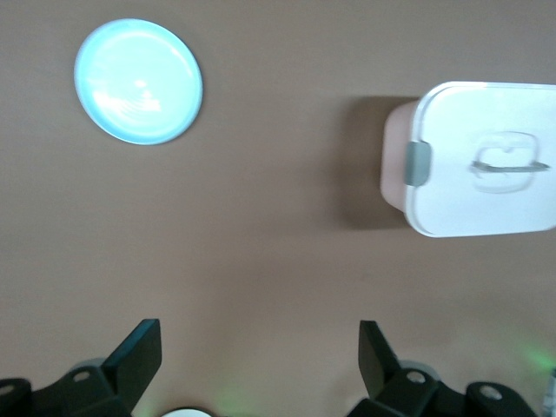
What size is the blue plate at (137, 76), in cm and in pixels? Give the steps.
Actual size ≈ 18.5 cm
Edges: (96, 123), (180, 40)
Size in pixels = √((180 − 96)² + (123 − 40)²) = 118 px
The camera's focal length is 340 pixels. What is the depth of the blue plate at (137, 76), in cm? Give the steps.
Depth = focal length × actual size ÷ size in pixels = 340 × 18.5 ÷ 118 = 53.3 cm
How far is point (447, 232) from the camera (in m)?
0.54
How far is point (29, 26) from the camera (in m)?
0.49
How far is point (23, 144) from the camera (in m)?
0.53
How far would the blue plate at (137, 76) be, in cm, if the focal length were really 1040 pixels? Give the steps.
Depth = focal length × actual size ÷ size in pixels = 1040 × 18.5 ÷ 118 = 163.1 cm
